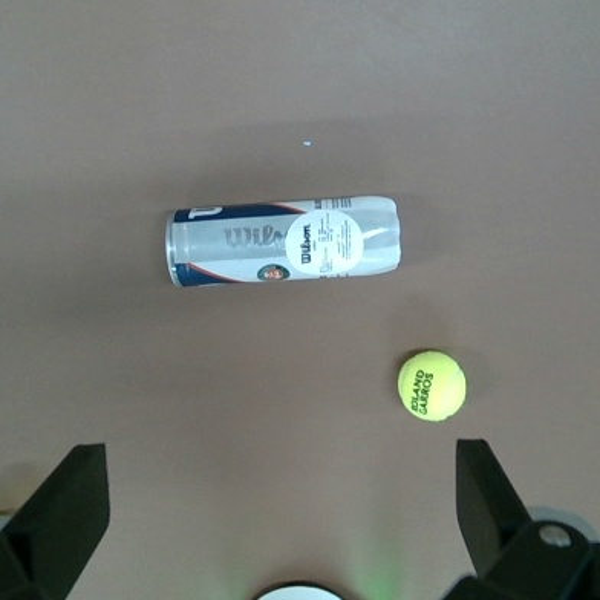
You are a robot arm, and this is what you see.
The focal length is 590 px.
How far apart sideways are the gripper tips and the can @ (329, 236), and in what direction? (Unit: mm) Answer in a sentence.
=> Taken left-right from the claw, the can @ (329, 236) is located 21 millimeters right.
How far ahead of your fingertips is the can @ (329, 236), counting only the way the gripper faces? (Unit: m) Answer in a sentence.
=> The approach depth from the fingertips to the can @ (329, 236) is about 0.371 meters.
